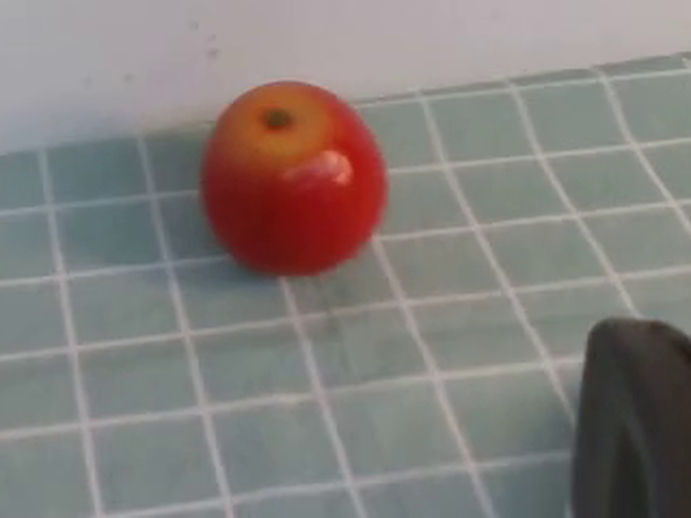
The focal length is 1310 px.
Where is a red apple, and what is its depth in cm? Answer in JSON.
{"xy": [294, 175], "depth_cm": 56.3}
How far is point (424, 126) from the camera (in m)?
0.675
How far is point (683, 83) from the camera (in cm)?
69.8
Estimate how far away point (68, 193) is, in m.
0.641
